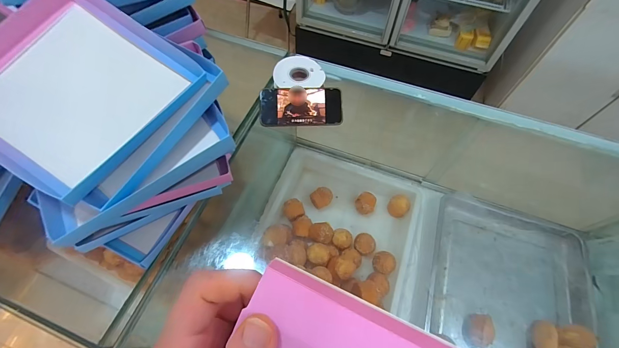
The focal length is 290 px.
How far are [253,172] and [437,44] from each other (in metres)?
1.446

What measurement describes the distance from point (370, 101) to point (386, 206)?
3.507 feet

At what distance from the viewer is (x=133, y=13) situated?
45.2 cm

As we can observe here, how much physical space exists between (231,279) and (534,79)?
1.964 m

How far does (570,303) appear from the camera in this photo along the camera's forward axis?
0.735 m

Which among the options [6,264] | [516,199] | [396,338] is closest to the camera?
[396,338]

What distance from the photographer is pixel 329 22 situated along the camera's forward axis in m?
1.777

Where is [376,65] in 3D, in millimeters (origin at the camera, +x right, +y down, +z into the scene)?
(416, -678, 1812)

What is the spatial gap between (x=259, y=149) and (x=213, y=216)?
0.216m

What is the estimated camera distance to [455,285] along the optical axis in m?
0.757

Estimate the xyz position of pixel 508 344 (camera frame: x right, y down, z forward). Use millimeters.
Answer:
(480, 410, 698)

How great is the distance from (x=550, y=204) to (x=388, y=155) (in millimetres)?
759

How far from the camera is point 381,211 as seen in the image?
836mm

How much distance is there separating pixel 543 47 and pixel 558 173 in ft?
2.549

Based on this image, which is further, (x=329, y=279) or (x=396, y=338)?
(x=329, y=279)

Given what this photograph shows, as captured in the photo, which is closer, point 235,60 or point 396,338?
point 396,338

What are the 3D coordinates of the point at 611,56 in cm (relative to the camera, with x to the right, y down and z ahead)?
(139.4, -54.3, 133.8)

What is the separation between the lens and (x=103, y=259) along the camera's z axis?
2.320ft

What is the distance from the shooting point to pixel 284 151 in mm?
908

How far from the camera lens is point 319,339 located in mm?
149

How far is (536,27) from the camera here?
1.518 metres

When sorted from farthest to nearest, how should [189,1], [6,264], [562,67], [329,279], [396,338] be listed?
[562,67]
[6,264]
[329,279]
[189,1]
[396,338]
